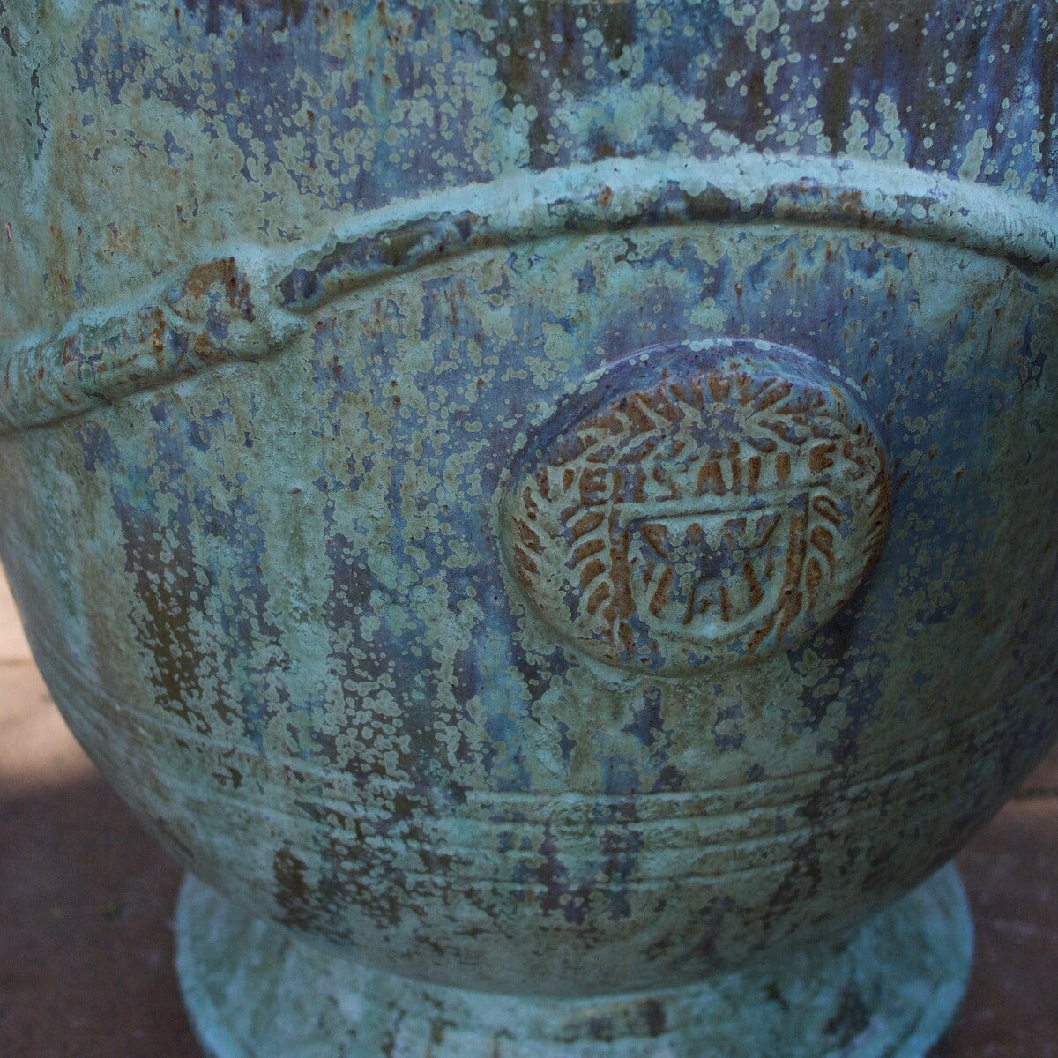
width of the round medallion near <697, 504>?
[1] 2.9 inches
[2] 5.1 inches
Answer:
[2]
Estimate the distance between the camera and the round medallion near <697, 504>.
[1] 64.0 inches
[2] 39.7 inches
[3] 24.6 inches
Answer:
[3]
